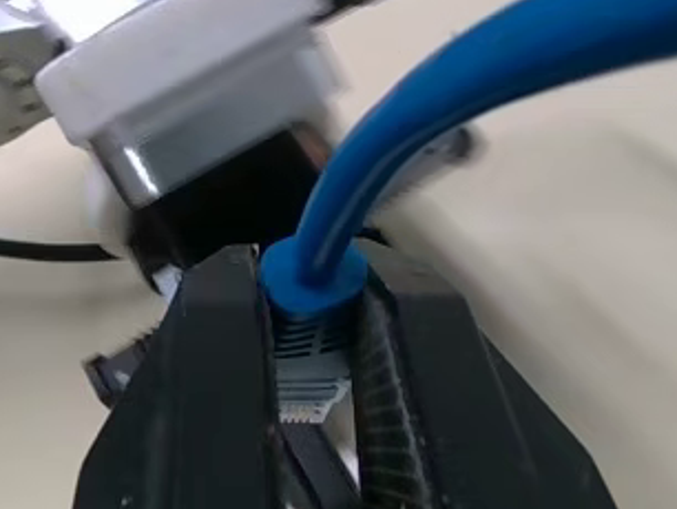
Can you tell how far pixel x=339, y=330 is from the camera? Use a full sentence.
Looking through the camera, pixel x=339, y=330 is about 89 mm away.
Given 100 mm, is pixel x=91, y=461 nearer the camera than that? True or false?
true
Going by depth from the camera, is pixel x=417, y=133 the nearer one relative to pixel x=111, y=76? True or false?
true
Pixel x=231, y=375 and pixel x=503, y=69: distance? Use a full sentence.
Taking depth into account, pixel x=231, y=375 and pixel x=503, y=69 are 31 mm apart.
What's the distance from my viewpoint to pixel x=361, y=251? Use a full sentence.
The distance between the lens and pixel x=361, y=251 is 91 mm.
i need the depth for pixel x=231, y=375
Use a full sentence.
From the viewpoint of this photo, pixel x=231, y=375 is 70 mm away.
